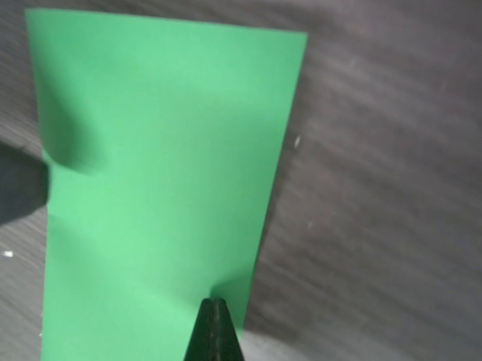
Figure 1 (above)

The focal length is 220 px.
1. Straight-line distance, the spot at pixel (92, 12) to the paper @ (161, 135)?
5.0 centimeters.
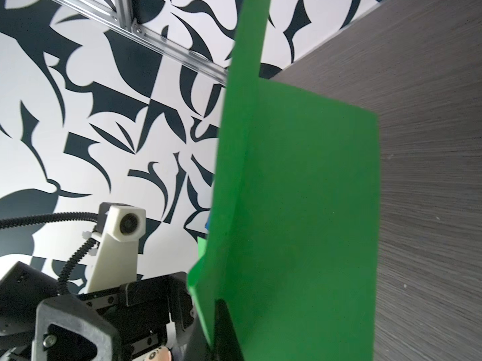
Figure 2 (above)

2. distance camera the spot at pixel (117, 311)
19.6 centimeters.
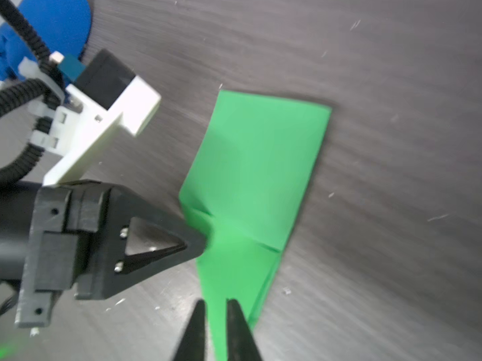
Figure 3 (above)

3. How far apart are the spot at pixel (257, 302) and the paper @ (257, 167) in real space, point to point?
9.5 centimeters.
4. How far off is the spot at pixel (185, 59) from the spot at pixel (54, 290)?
21.1 centimeters.
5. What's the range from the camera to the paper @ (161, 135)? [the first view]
8.0 centimeters.
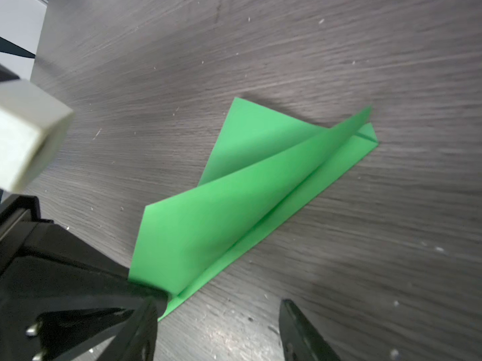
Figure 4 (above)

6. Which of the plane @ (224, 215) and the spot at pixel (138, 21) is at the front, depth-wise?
The plane @ (224, 215).
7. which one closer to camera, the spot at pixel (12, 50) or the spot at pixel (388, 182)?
The spot at pixel (388, 182).
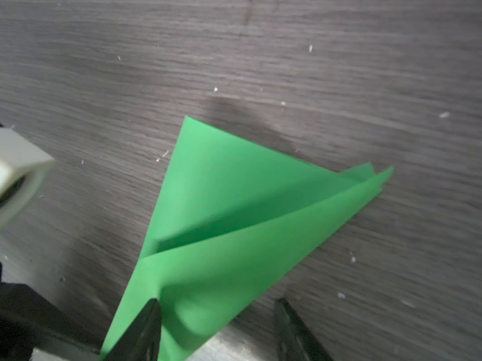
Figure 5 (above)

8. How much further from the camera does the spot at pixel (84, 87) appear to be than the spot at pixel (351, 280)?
3.9 centimeters.
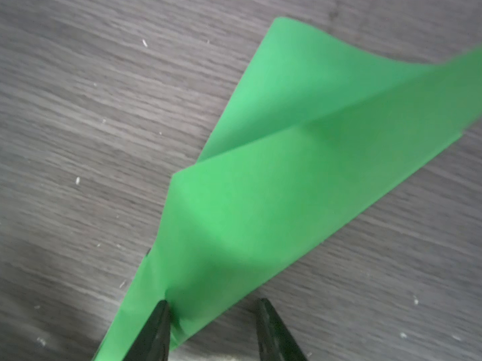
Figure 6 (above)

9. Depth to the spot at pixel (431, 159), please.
10.1 centimeters.
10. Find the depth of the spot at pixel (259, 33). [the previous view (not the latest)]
10.5 centimeters.
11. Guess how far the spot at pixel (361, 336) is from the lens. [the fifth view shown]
9.1 centimeters.
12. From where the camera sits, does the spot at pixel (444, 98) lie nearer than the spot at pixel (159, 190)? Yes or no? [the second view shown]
Yes.
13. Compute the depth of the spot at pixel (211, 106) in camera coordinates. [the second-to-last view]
11.0 centimeters.
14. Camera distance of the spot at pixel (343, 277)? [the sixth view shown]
10.0 centimeters.
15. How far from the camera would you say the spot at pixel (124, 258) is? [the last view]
9.4 centimeters.
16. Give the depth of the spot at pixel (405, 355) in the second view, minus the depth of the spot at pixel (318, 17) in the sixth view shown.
10.6 centimeters.
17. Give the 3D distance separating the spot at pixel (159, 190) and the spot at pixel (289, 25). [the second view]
52.7 centimeters.
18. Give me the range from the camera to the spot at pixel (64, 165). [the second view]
57.1 centimeters.
